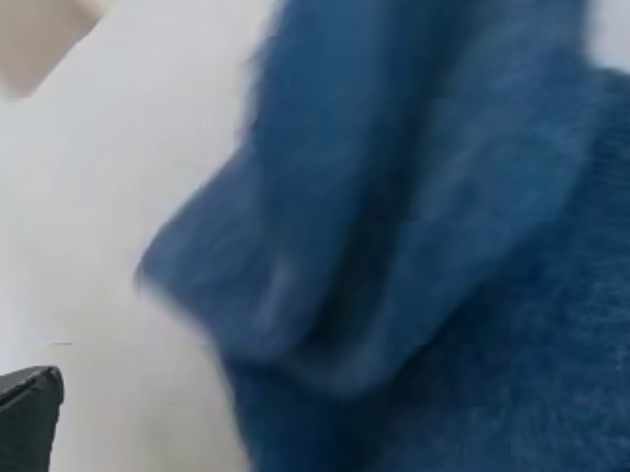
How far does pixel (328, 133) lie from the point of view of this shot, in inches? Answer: 3.6 inches
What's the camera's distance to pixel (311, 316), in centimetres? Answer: 9.3 centimetres
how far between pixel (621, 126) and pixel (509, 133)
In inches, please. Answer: 0.6 inches
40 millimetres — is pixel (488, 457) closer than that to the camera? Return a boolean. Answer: false
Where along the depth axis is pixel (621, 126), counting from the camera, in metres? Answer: 0.094 metres
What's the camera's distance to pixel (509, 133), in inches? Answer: 3.5 inches
